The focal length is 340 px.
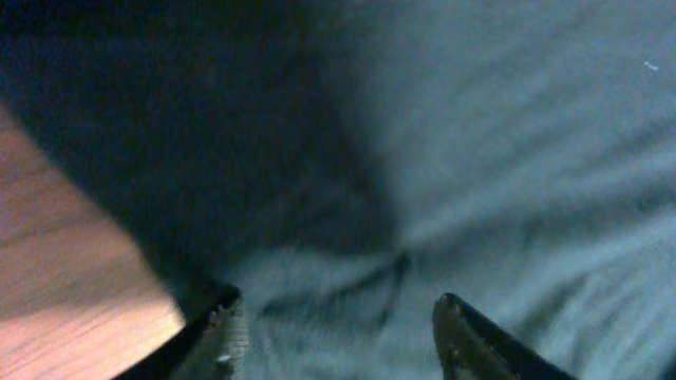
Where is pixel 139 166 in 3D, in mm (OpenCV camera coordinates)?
(-51, -6, 86)

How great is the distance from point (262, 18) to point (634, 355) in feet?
0.831

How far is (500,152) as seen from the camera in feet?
0.394

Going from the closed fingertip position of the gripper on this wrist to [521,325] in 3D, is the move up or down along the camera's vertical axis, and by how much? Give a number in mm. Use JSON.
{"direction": "down", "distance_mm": 27}

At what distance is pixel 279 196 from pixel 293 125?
21mm

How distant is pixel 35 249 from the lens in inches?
3.33

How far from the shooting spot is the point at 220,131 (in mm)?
90

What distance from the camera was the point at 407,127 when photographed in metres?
0.106

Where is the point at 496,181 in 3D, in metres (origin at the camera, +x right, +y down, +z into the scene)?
(0.056, -0.003, 0.123)

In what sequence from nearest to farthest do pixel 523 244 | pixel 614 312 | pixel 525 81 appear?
pixel 525 81, pixel 523 244, pixel 614 312

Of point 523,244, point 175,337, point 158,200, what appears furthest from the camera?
point 523,244

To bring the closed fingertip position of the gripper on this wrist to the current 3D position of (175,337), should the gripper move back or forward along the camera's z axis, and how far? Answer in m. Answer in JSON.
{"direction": "back", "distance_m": 0.028}

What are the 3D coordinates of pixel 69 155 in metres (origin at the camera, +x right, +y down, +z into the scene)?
(-0.065, -0.008, 0.081)

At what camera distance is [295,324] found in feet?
0.378

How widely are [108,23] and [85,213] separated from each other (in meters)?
0.046

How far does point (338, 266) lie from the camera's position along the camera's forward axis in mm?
113

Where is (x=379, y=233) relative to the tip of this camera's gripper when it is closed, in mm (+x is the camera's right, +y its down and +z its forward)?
(14, -19, 19)

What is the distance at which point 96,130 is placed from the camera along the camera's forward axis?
0.081 m

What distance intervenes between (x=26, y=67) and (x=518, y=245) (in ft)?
0.526

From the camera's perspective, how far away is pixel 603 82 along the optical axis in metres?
0.125

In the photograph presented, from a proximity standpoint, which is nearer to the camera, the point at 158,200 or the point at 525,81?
the point at 158,200

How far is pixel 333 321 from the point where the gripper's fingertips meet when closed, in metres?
0.027

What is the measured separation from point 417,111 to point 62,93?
0.300 ft

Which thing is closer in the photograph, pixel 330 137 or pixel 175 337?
pixel 175 337

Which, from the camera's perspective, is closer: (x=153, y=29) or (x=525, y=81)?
(x=153, y=29)

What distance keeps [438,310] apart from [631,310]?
15.4 cm

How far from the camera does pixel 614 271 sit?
0.533 feet
